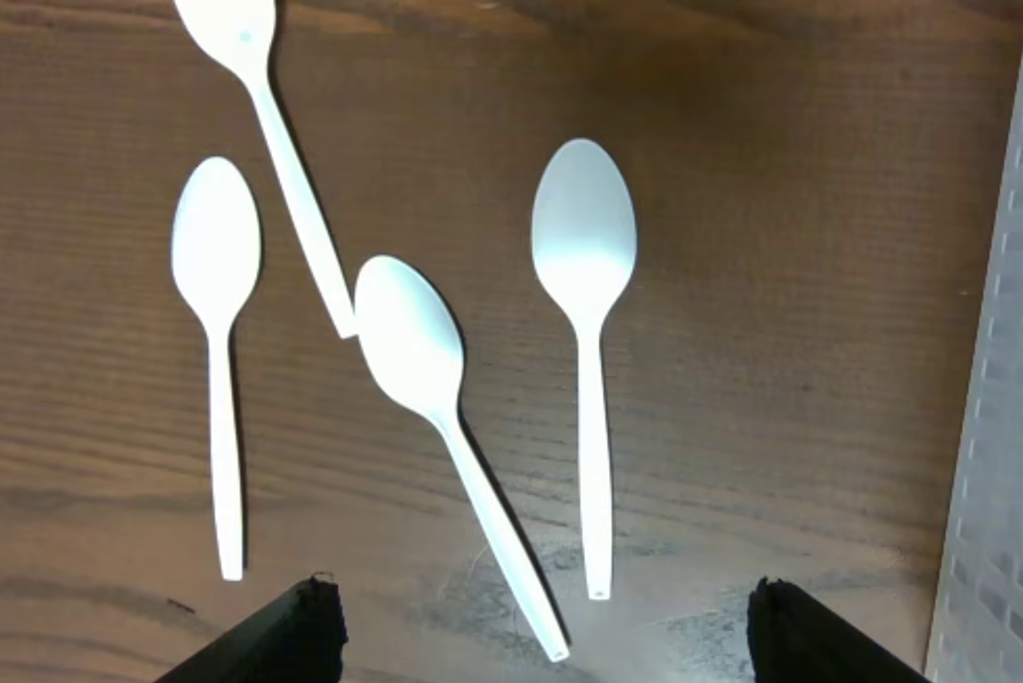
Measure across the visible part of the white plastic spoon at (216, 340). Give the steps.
Physical size ≈ 14.9 cm
Edge pixels: (216, 157), (216, 529)
Apparent size = 529 − 157 = 372 px
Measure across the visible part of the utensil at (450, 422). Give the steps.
Physical size ≈ 17.0 cm
Edge pixels: (370, 262), (567, 656)
Apparent size = √((567 − 370)² + (656 − 262)²) = 441 px
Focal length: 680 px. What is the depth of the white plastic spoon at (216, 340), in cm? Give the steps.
Depth = focal length × physical size / apparent size = 680 × 14.9 / 372 = 27.2 cm
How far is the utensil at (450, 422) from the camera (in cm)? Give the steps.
Depth = focal length × physical size / apparent size = 680 × 17.0 / 441 = 26.2 cm
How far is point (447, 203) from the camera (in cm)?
25.2
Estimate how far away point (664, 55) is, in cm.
23.6
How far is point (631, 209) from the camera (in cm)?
24.1
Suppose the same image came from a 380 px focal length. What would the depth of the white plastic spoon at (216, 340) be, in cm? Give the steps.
Depth = focal length × physical size / apparent size = 380 × 14.9 / 372 = 15.2 cm
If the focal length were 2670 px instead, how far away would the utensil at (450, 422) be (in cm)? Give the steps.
Depth = focal length × physical size / apparent size = 2670 × 17.0 / 441 = 102.9 cm
